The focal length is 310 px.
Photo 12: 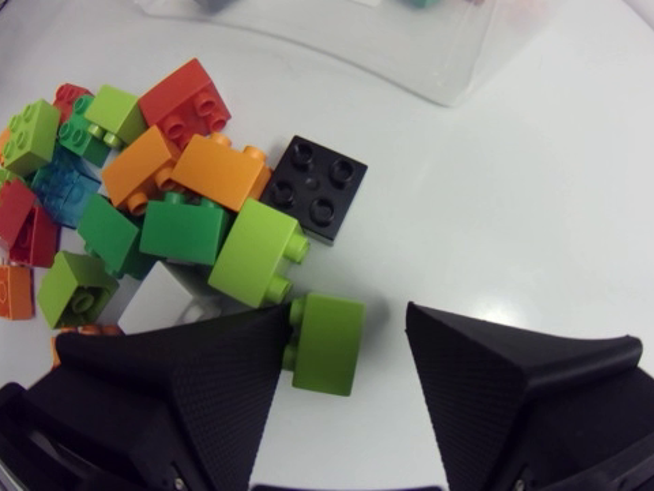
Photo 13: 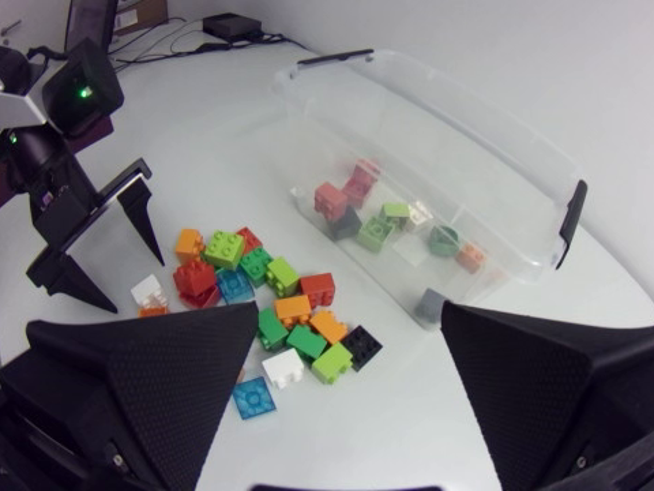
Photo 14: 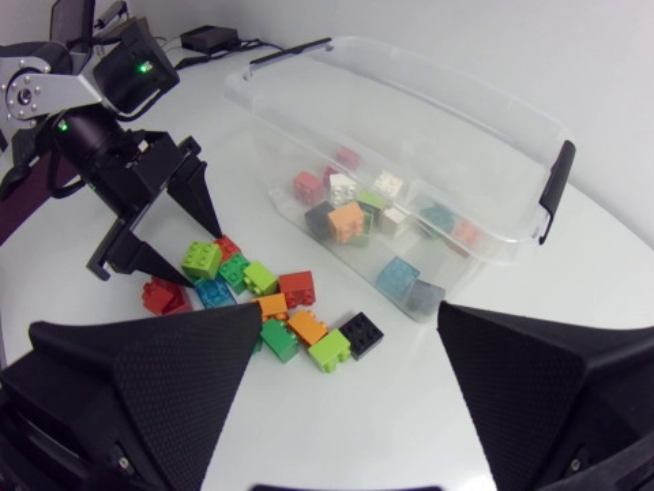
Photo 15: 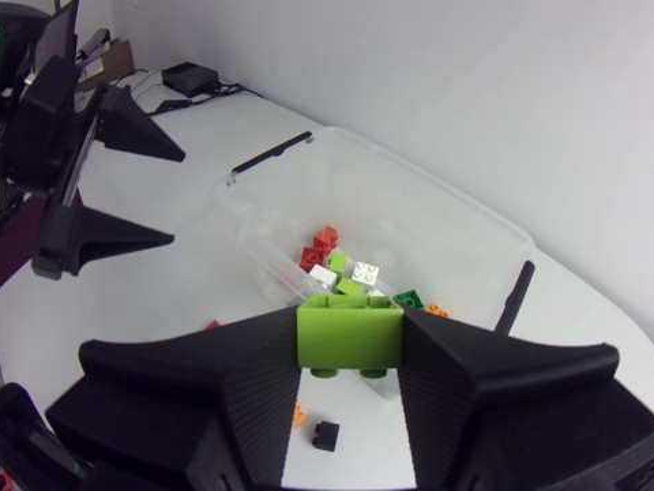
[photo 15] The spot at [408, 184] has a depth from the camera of 12.9 inches.
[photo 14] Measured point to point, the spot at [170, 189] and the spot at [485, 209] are 13.4 inches apart.
